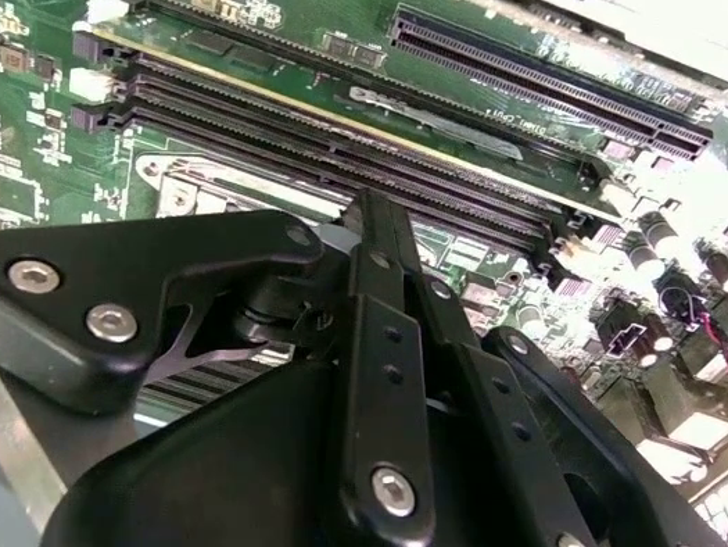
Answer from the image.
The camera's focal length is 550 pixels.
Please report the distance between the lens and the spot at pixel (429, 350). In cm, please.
The depth is 10.7cm.
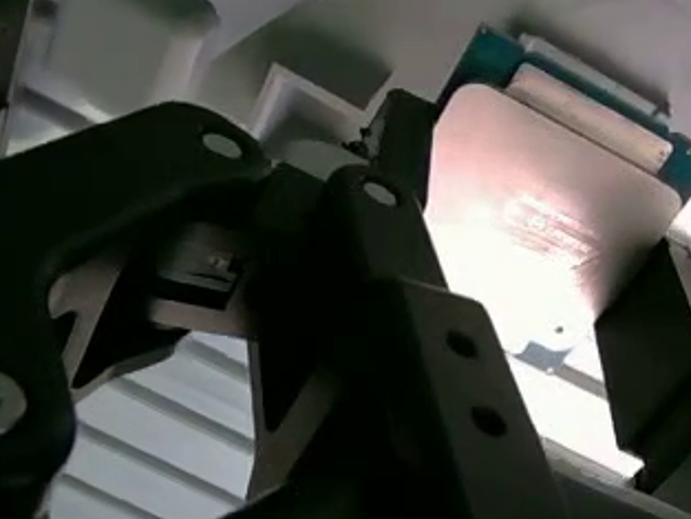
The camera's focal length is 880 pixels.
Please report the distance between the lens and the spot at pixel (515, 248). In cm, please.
The depth is 14.6cm.
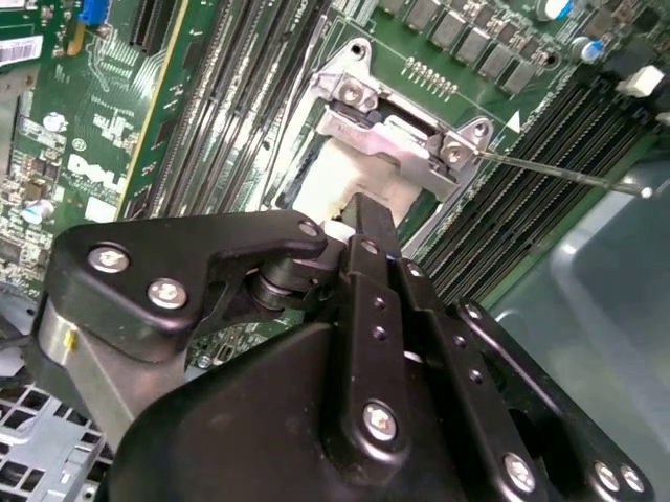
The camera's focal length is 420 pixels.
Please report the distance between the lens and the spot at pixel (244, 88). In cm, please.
The depth is 15.5cm.
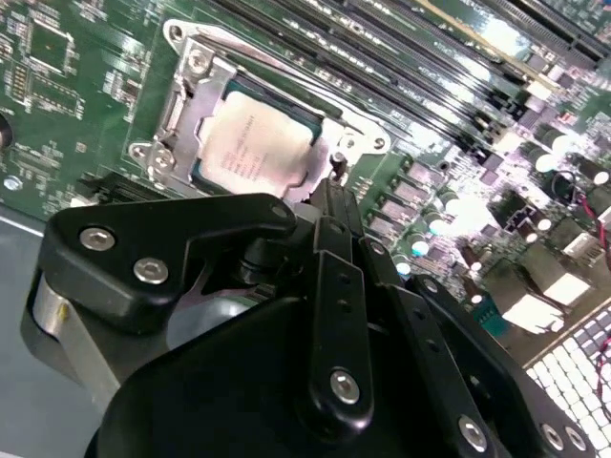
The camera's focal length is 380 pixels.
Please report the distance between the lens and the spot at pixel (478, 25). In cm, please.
The depth is 14.0cm.
